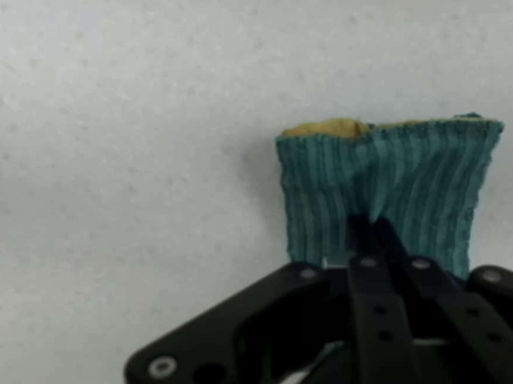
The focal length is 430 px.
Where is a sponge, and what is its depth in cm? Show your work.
Pixel: (426, 174)
Edge pixels: (280, 180), (477, 196)
Size in the image = sqrt((477 - 280)^2 + (196 - 180)^2) = 198 px
True size: about 7.3 cm
Distance = focal length * true size / size in the image = 430 * 7.3 / 198 = 15.9 cm
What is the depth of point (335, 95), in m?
0.174
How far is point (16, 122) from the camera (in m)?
0.180
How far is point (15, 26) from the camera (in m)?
0.171
